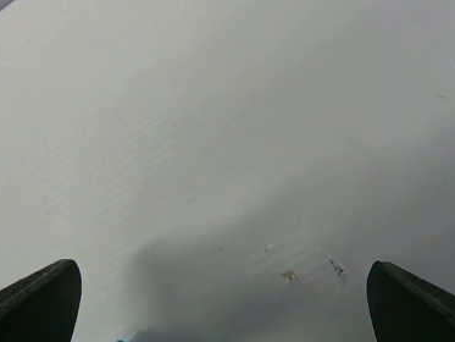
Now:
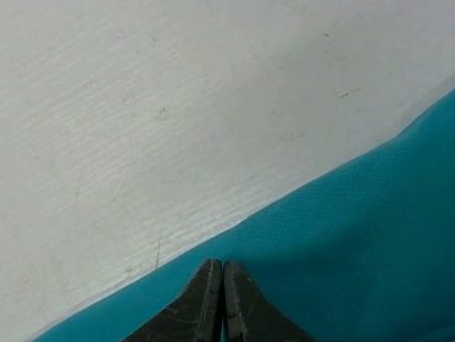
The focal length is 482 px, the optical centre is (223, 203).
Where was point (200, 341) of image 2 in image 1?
on the gripper
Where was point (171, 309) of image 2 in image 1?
on the gripper
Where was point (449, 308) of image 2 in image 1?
out of view
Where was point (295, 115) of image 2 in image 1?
out of view
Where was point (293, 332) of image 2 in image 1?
on the gripper
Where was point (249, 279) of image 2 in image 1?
on the gripper
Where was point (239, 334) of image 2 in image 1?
on the gripper
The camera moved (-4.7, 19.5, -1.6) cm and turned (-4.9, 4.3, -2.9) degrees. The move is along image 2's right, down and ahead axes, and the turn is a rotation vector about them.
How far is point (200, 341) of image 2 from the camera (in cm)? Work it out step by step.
Match in image 1: it moves with the camera, so can't triangulate
Depth ≈ 8.7 cm
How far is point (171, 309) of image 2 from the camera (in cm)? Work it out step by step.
Match in image 1: it moves with the camera, so can't triangulate
Depth ≈ 10.0 cm
